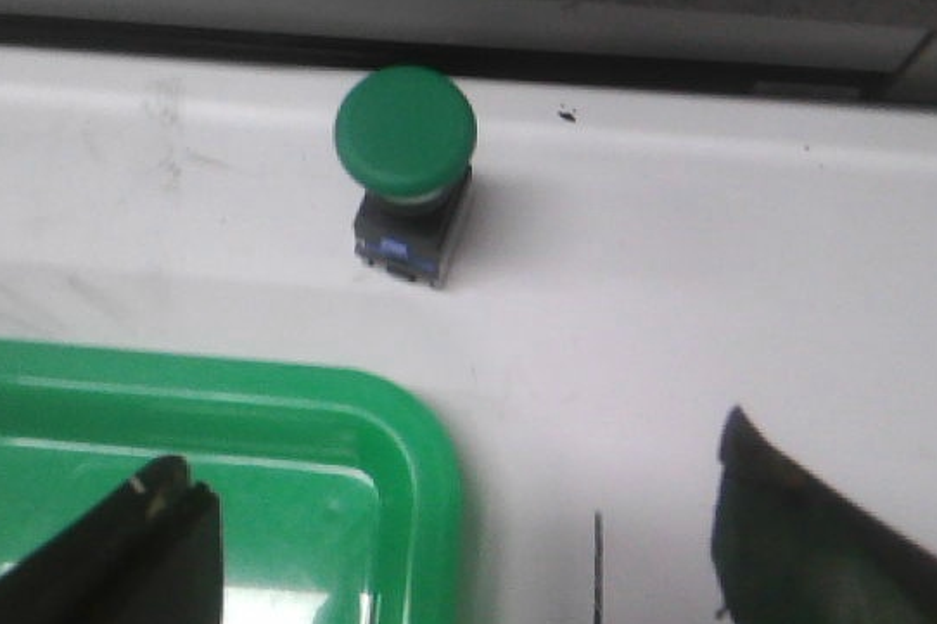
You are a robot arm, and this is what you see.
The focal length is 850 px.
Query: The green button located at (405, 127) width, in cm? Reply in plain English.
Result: I'd say 3.8 cm.
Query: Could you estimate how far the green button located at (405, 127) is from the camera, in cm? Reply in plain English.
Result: Approximately 23.0 cm.
